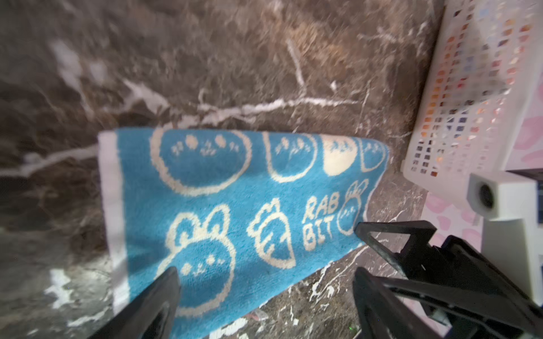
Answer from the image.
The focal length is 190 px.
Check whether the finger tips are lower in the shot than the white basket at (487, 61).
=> yes
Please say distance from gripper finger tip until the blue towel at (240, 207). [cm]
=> 4.5 cm
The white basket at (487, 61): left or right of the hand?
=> right
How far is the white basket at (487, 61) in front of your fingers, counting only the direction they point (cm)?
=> 20.5 cm
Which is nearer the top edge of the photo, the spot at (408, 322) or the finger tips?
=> the finger tips
